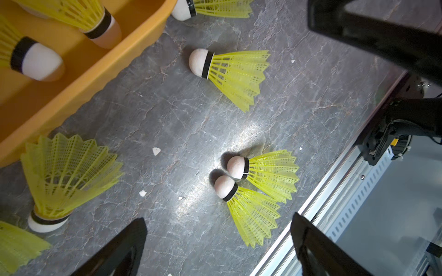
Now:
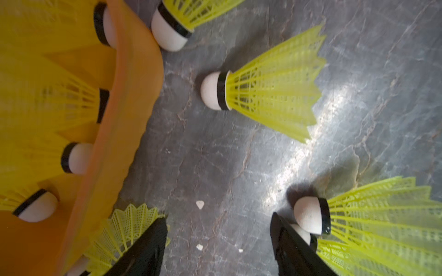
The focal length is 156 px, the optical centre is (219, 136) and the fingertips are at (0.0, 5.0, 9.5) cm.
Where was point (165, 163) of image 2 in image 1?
[134, 105]
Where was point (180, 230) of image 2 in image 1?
[127, 174]
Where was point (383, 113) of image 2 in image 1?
[279, 117]
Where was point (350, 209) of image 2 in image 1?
[259, 164]
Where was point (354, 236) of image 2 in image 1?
[257, 179]
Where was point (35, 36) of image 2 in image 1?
out of view
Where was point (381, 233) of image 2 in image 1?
[270, 178]
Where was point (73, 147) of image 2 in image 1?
[34, 46]
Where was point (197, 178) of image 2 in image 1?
[161, 127]
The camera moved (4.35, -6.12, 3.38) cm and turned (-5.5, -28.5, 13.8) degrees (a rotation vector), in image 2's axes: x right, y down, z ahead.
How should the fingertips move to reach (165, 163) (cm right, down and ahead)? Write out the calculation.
Same point in image 1: (134, 105)
Lens distortion: small
Corrected for the turn = (134, 105) rotated by (5.5, 28.5, -13.8) degrees = (212, 104)
Shift in y = 104 - 163 = -59 px
Pixels from centre = 104 - 136 = -32 px
Depth = (focal length · move down - pixels from centre · move ahead) / shift = (156 · (-6.12) - (-32) · 3.38) / (-59) = (-954.72 - (-108.16)) / (-59) = -846.56 / (-59) = 14.3 cm
Right of the camera ≈ -4.9 cm
Down from the camera ≈ 2.3 cm
Offset = (right, down, depth) - fingertips = (-4.9, 2.3, 14.3) - (0.0, 5.0, 9.5) = (-4.9, -2.7, 4.8) cm
Between the fingers? no
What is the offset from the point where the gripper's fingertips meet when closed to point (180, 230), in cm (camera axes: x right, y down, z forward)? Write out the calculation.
Same point in image 1: (127, 174)
Lens distortion: small
Corrected for the turn = (127, 174) rotated by (5.5, 28.5, -13.8) degrees = (222, 164)
Shift in y = 164 - 230 = -66 px
Pixels from centre = 164 - 136 = 28 px
Depth = (focal length · move down - pixels from centre · move ahead) / shift = (156 · (-6.12) - 28 · 3.38) / (-66) = (-954.72 - 94.64) / (-66) = -1049.36 / (-66) = 15.9 cm
Right of the camera ≈ -3.9 cm
Down from the camera ≈ 9.0 cm
Offset = (right, down, depth) - fingertips = (-3.9, 9.0, 15.9) - (0.0, 5.0, 9.5) = (-3.9, 4.0, 6.4) cm
Between the fingers? no
